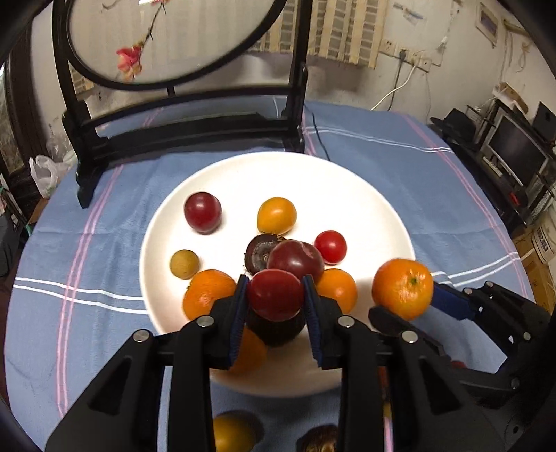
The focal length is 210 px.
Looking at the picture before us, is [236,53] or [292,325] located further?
[236,53]

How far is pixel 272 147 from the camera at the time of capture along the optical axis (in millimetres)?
314

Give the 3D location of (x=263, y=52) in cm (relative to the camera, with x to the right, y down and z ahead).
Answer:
(-5.0, -74.2, 67.2)

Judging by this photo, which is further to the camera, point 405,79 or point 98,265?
point 405,79

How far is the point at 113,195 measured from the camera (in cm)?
24.3

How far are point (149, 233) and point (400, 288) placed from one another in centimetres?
20.6

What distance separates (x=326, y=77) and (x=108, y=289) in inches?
41.78

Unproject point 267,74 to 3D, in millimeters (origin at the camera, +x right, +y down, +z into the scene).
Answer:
(-34, -675, 761)

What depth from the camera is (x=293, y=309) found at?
0.108 m

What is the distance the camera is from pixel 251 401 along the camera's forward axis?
12.5 cm

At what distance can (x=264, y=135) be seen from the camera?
0.295 metres

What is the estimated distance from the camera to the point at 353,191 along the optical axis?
239 mm

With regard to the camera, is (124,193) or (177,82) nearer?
(177,82)

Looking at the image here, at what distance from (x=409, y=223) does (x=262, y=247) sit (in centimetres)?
20.6

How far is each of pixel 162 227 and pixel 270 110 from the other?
337mm

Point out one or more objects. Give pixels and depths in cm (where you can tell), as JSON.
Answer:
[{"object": "black wooden stand", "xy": [187, 132], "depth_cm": 26.9}, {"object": "round embroidered screen", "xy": [166, 38]}, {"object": "dark monitor", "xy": [514, 149]}, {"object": "red tomato", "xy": [275, 294], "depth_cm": 10.4}, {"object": "blue tablecloth", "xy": [400, 181], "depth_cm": 30.2}, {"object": "white plastic bag", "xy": [43, 172]}]

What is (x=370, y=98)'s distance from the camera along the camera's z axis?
2.805ft

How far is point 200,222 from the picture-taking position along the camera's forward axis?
19.5 centimetres
